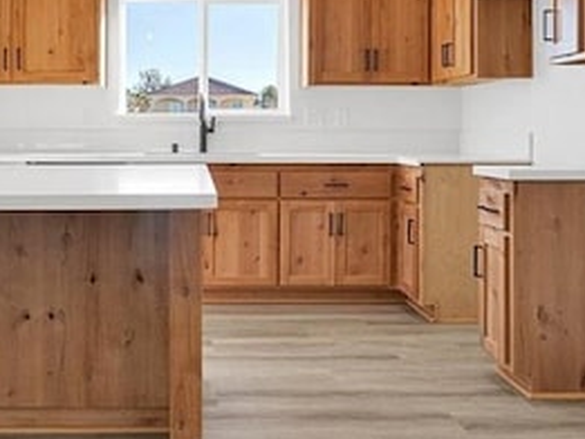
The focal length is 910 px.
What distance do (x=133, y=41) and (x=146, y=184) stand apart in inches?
132

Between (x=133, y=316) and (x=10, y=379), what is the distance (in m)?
0.44

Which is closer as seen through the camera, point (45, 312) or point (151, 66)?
point (45, 312)

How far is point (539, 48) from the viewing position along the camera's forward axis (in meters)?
4.71

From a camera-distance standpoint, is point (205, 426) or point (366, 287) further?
point (366, 287)

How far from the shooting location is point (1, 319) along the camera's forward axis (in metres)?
2.80

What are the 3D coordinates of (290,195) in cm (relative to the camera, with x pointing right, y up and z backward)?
(-2, 14, -518)

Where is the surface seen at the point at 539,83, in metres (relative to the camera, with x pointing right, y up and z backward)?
(1.24, 0.69, -4.68)

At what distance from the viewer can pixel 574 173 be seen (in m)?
3.41

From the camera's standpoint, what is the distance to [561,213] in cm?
344

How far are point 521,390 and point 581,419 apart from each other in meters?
0.33

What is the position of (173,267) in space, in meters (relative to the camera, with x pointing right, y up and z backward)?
(-0.34, -0.14, -2.61)

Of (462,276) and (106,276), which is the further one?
(462,276)

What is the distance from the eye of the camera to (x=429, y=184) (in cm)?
473

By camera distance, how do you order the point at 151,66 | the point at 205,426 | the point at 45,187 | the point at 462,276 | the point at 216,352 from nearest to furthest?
the point at 45,187, the point at 205,426, the point at 216,352, the point at 462,276, the point at 151,66

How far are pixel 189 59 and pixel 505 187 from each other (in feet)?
9.53

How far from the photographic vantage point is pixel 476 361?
3964 mm

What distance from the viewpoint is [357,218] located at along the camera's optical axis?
5.22m

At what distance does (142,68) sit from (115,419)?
3.42 m

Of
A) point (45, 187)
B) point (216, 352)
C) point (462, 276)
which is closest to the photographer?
point (45, 187)

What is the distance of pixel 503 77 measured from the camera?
15.6 ft

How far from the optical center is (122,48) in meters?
5.76

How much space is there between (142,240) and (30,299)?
39 centimetres
